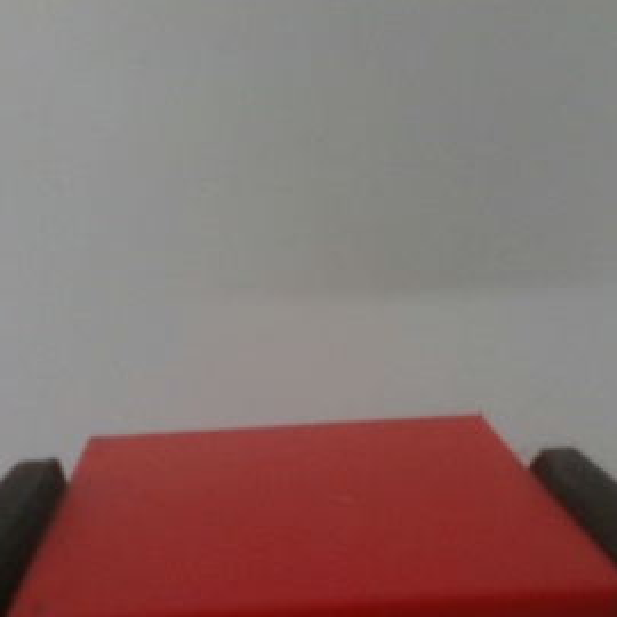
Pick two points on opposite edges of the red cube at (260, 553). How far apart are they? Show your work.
Real size ≈ 5.3 cm
Endpoints: (37, 553), (602, 553)
Size in the image = 602 − 37 = 565 px
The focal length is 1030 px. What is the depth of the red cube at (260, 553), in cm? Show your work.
Depth = focal length × real size ÷ size in the image = 1030 × 5.3 ÷ 565 = 9.7 cm
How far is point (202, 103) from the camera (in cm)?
18.1
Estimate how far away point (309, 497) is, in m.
0.124
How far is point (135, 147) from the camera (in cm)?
18.2
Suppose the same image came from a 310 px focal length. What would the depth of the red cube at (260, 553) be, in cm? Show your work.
Depth = focal length × real size ÷ size in the image = 310 × 5.3 ÷ 565 = 2.9 cm
